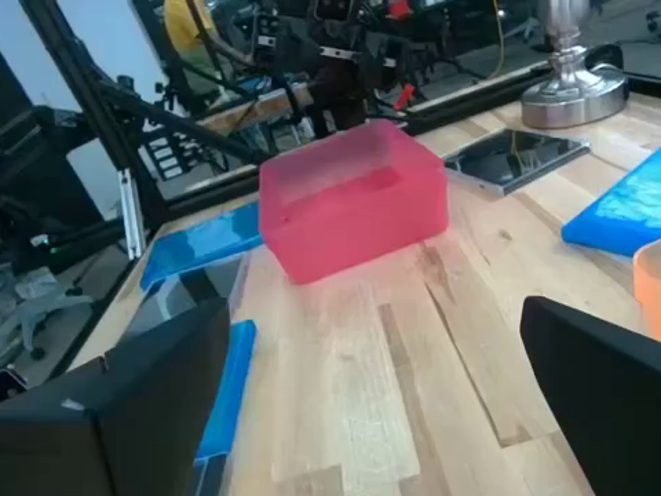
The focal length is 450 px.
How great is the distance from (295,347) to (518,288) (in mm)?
180

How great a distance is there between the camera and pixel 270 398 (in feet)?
1.063

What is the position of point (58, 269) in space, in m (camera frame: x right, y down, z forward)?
(-0.524, 0.041, 0.876)

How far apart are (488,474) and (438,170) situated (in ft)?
0.857

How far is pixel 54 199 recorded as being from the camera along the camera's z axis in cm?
303.8

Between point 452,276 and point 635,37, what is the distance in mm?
4268

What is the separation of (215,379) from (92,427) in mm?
40

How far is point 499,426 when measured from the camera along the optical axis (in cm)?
24.4

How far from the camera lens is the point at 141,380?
0.067 m

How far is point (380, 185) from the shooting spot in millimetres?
599

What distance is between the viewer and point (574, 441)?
0.087 metres

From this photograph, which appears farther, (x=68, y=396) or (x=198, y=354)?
(x=198, y=354)

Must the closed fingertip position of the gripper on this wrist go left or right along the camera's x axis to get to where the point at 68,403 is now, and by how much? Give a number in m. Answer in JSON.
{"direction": "left", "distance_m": 0.049}

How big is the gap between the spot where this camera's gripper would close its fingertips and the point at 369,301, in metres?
0.277

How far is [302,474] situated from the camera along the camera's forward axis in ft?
0.858

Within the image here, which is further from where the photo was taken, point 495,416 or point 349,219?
point 349,219

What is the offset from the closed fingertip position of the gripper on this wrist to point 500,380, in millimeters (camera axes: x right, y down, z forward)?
(89, 63, 160)

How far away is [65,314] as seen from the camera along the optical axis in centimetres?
272.4

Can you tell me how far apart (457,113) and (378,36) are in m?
0.240

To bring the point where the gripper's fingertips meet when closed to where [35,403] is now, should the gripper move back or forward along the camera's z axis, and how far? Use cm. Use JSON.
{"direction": "back", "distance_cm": 4.9}

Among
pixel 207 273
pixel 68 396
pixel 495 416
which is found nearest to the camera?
pixel 68 396

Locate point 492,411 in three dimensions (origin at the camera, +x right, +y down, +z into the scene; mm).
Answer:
(93, 93, 253)

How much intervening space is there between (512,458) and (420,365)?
0.286ft

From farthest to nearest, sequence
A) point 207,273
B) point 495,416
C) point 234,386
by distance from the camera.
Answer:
point 207,273
point 234,386
point 495,416

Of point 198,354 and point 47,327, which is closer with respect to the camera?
point 198,354

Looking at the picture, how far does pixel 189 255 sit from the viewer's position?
1.937 feet

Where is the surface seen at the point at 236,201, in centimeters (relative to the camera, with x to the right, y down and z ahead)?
(-15.4, -7.6, 74.1)
